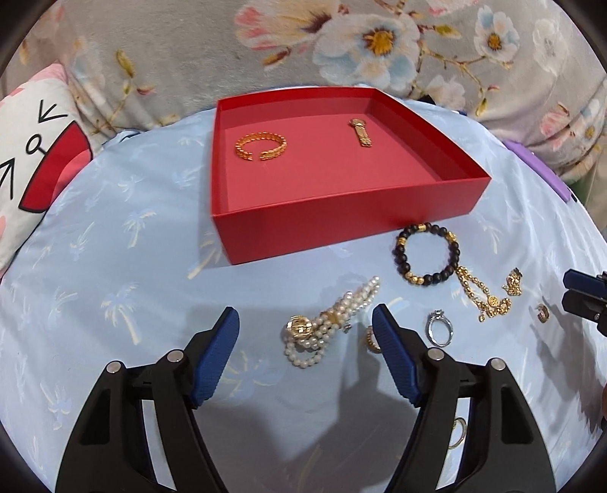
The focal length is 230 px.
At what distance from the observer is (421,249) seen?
0.169 m

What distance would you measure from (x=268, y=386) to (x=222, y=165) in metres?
0.188

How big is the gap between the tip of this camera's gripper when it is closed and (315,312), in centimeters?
1.0

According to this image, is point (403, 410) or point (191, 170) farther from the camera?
point (191, 170)

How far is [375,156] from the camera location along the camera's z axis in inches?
9.90

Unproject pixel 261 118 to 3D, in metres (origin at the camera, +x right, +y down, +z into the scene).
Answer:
(-0.061, -0.183, 0.296)

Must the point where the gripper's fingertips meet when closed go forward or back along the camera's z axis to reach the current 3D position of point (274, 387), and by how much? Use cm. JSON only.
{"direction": "back", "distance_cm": 2.5}

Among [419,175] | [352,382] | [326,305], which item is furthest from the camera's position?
[419,175]

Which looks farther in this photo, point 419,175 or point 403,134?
point 403,134

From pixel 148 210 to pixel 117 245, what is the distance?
0.050 m

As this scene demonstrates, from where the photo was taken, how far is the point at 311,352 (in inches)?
4.68

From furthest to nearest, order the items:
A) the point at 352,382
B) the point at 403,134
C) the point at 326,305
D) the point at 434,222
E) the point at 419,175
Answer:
1. the point at 403,134
2. the point at 419,175
3. the point at 434,222
4. the point at 326,305
5. the point at 352,382

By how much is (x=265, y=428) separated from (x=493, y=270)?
208 mm

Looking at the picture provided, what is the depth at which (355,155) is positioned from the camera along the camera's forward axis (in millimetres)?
250

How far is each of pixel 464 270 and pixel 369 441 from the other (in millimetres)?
142

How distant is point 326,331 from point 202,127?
0.341 meters

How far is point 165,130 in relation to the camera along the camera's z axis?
0.306 metres

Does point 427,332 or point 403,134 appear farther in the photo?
point 403,134

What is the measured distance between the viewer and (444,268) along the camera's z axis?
0.157 m

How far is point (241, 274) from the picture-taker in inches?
6.02

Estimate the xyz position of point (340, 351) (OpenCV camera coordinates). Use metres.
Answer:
(0.020, 0.058, 0.119)

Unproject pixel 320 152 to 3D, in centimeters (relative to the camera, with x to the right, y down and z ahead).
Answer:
(1.9, -10.7, 25.0)

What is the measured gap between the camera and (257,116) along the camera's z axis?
0.960ft

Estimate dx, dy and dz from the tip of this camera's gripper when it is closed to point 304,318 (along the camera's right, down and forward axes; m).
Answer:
(0.001, 0.004, -0.009)

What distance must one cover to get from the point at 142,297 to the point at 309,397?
129mm

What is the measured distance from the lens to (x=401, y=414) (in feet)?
0.303

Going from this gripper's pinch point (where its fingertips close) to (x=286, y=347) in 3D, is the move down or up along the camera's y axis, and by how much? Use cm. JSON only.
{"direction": "down", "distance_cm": 2.1}
